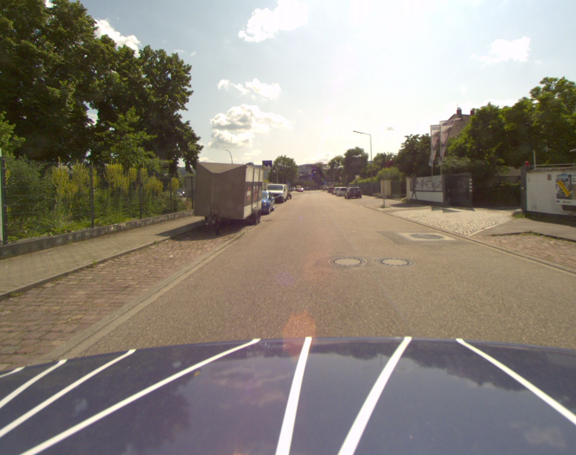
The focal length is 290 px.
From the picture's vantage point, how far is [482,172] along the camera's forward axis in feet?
56.3

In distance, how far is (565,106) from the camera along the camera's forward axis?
55.3ft

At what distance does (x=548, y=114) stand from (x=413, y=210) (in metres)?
9.10

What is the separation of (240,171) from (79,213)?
610 cm

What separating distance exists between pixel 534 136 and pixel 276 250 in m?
18.7

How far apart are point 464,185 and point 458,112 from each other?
1150 inches

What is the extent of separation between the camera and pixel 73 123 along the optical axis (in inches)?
757

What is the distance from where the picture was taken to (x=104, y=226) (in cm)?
1159

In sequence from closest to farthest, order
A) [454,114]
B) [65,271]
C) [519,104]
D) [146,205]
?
[65,271] → [146,205] → [519,104] → [454,114]

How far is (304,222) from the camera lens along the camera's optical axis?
46.3 feet

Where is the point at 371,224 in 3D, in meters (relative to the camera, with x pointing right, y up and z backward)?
(3.78, 0.19, -12.93)

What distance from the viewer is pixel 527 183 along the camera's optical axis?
35.0ft

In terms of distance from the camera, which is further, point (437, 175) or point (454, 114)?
point (454, 114)

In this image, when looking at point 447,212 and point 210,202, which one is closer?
point 210,202

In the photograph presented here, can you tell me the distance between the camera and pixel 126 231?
10.8 metres

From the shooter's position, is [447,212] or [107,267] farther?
[447,212]

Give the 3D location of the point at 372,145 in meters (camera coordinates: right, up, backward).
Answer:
(11.46, 11.14, -37.78)

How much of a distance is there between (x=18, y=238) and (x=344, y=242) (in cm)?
919

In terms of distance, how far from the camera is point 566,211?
8.82 meters

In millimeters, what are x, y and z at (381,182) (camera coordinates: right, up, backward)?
(11419, 5463, -34164)

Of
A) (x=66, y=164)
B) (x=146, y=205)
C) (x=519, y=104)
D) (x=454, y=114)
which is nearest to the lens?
(x=146, y=205)

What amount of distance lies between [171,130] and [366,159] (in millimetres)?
57458

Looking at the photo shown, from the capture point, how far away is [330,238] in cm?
951
